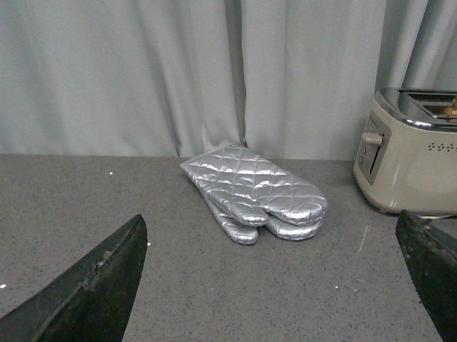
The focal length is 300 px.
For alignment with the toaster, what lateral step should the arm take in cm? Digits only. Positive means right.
+26.5
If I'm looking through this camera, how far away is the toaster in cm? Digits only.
45.9
